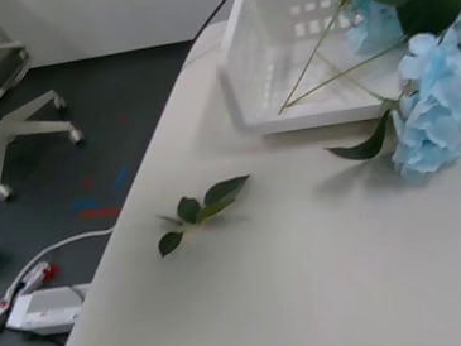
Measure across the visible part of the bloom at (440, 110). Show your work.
True span ≈ 14.4 cm
Opposite edges: (440, 41), (440, 167)
Apparent span = 167 - 41 = 126 px
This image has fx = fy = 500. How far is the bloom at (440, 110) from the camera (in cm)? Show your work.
Distance from the camera = focal length * true span / apparent span = 500 * 14.4 / 126 = 57.1 cm
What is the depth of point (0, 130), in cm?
215.5
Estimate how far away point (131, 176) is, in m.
1.965
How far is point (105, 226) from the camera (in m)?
1.811
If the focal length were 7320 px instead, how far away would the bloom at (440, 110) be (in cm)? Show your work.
Distance from the camera = focal length * true span / apparent span = 7320 * 14.4 / 126 = 836.6 cm
